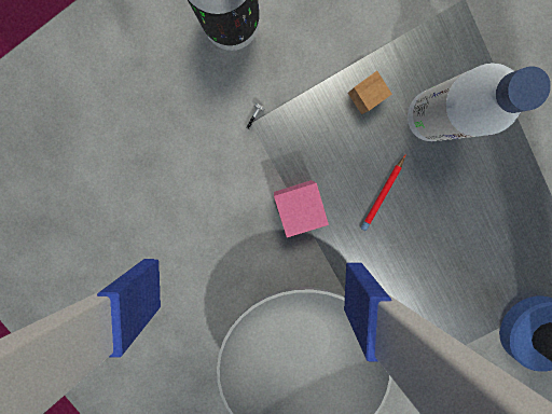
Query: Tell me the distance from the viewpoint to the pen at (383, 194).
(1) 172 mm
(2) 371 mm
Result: (2) 371 mm
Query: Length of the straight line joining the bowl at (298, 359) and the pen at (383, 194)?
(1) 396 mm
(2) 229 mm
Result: (2) 229 mm
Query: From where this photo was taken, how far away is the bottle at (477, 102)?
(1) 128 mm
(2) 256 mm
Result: (2) 256 mm
